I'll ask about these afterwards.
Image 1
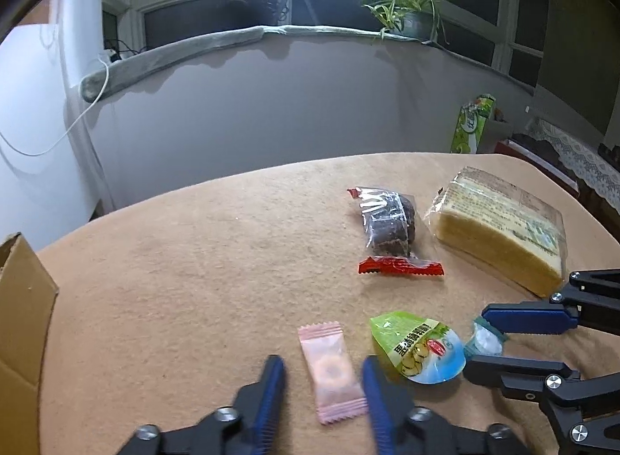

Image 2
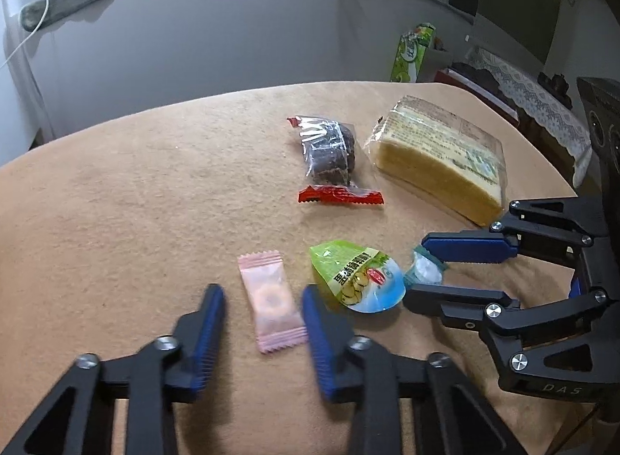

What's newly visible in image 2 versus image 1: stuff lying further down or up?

Down.

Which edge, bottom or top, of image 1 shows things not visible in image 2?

Top.

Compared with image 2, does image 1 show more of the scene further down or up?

Up.

